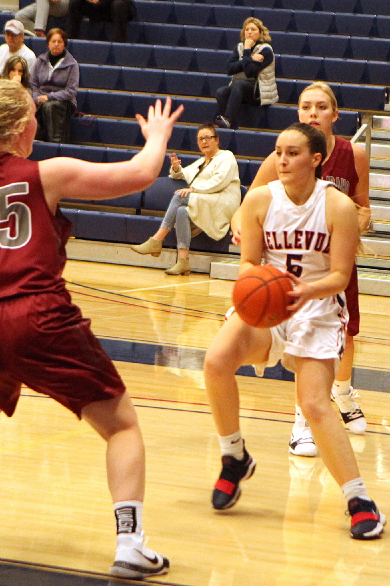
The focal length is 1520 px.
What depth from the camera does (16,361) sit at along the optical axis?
3.84 metres

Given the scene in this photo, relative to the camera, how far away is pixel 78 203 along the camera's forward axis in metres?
17.6

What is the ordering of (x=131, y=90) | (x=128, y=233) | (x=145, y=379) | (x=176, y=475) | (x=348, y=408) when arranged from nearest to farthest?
1. (x=176, y=475)
2. (x=348, y=408)
3. (x=145, y=379)
4. (x=128, y=233)
5. (x=131, y=90)

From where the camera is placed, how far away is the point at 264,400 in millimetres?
7730

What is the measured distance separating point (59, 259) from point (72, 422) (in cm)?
286

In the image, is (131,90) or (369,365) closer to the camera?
(369,365)

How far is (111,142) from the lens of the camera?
18.3 m

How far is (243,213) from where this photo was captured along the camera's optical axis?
521 cm

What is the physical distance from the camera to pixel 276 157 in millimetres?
5699

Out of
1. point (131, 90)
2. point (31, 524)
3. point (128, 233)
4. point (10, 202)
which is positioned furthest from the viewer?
point (131, 90)

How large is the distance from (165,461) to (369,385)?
293cm

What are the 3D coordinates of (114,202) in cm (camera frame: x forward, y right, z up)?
(1702, -90, 101)

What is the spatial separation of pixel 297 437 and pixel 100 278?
8299 mm

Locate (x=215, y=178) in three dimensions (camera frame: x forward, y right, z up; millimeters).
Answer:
(15391, 209, 1159)

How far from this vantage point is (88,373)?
12.8 ft

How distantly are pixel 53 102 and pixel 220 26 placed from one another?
4991 mm

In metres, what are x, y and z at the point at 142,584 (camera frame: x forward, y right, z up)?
(3.91, -0.13, -0.75)

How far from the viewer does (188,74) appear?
62.7 feet

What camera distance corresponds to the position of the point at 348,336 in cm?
657

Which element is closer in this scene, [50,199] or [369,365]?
[50,199]

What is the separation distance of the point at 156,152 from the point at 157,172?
0.05 meters

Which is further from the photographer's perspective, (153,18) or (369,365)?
(153,18)

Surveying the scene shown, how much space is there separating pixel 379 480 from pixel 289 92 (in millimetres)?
13078
